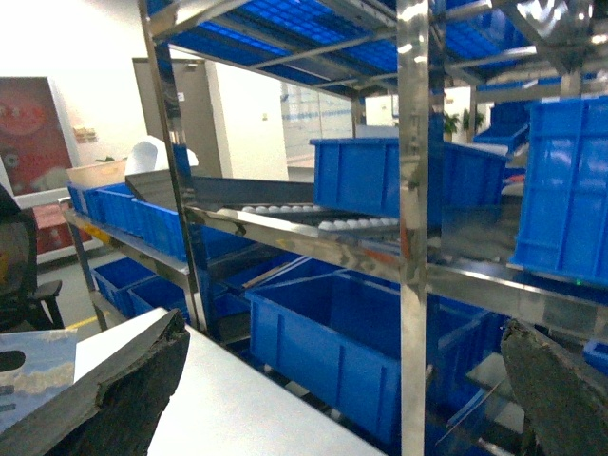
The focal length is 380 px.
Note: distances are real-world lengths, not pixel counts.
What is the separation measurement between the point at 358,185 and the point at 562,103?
53.6 cm

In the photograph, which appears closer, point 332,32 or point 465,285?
point 465,285

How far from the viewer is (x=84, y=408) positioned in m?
0.065

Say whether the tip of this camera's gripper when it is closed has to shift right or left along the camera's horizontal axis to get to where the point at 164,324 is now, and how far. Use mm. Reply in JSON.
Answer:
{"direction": "left", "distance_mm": 43}

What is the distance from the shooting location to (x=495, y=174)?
99.3 centimetres

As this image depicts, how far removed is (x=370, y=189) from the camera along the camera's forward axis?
32.84 inches

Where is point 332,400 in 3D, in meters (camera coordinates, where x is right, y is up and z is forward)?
(0.045, -0.332, 0.773)

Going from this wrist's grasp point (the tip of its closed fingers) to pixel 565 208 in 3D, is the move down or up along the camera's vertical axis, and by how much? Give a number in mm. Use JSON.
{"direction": "up", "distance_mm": 49}

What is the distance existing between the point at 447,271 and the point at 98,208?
1.612 meters

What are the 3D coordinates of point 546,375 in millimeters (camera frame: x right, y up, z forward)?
(51, -30, 82)

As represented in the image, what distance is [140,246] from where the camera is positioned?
130.9 cm

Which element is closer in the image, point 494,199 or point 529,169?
point 529,169

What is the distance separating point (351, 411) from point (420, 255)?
16.73 inches

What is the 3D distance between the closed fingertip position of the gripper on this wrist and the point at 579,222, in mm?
332

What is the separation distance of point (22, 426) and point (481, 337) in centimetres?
100.0

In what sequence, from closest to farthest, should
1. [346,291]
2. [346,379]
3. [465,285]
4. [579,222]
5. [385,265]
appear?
1. [579,222]
2. [465,285]
3. [385,265]
4. [346,379]
5. [346,291]

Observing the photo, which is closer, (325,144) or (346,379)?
(346,379)

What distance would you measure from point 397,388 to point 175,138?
705 mm

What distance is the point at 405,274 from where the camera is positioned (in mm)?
480

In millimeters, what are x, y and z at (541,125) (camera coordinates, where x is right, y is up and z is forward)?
(210, 102, 343)

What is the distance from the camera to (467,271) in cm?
42.8

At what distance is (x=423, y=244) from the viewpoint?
45.2 cm

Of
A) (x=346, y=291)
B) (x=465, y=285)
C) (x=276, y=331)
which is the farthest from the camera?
(x=346, y=291)

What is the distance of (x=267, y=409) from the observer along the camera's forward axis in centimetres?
72.9

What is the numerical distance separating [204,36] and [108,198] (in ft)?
2.988

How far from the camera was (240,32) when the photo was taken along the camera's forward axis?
2.655ft

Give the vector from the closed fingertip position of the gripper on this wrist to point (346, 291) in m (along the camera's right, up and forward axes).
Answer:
(0.098, -0.137, 1.031)
